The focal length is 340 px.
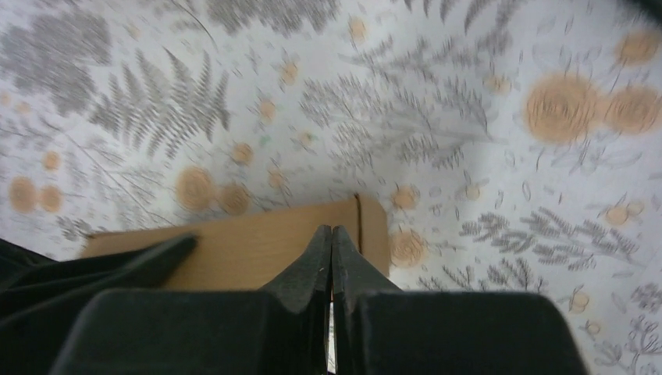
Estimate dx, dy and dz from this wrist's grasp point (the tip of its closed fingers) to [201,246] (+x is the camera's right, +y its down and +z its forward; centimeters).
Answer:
(-7.2, 1.2, 3.5)

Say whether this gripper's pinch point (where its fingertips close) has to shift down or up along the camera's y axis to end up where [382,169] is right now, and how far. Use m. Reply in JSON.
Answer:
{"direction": "up", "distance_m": 0.034}

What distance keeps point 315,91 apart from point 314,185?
0.07m

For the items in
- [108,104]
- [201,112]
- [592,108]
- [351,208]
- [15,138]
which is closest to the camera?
[351,208]

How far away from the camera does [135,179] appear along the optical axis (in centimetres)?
31.7

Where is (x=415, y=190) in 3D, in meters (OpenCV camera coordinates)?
(0.060, -0.001, 0.250)

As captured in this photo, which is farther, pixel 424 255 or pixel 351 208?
pixel 424 255

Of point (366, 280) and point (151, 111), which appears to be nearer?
point (366, 280)

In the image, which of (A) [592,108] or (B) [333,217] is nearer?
(B) [333,217]

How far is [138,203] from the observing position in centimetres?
31.7

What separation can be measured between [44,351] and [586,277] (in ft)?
0.96

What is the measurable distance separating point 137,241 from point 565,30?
0.30 m

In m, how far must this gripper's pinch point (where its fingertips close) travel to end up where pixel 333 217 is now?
0.02

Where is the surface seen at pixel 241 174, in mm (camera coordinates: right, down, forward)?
(-79, -14, 287)

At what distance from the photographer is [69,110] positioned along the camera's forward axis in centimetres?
33.5

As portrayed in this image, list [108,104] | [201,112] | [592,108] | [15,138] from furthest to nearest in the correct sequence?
[15,138] > [108,104] > [201,112] > [592,108]

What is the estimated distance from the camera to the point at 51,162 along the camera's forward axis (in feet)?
1.13

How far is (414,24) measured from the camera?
0.806ft

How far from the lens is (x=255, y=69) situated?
28.0 cm

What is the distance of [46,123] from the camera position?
0.34 m

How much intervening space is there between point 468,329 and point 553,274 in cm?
24.4

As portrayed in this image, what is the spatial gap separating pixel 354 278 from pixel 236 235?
4.34 inches

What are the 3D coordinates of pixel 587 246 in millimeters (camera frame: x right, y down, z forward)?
(169, 37, 222)

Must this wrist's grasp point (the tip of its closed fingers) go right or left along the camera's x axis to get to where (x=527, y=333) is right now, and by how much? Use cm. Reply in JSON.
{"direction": "right", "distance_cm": 1.8}

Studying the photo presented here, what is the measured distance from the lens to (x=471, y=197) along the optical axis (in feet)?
0.79

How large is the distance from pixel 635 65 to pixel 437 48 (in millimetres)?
122

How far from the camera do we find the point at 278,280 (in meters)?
0.09
